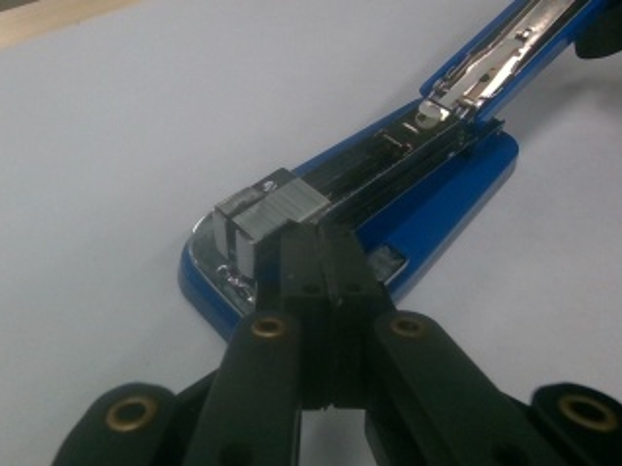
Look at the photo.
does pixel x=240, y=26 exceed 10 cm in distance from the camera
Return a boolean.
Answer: true
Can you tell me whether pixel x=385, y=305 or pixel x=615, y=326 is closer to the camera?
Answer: pixel x=385, y=305
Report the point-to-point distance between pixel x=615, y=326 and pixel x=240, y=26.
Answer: 22.3 cm
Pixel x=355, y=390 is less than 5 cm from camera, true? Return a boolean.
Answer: false
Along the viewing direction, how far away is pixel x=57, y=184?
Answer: 15.3 cm
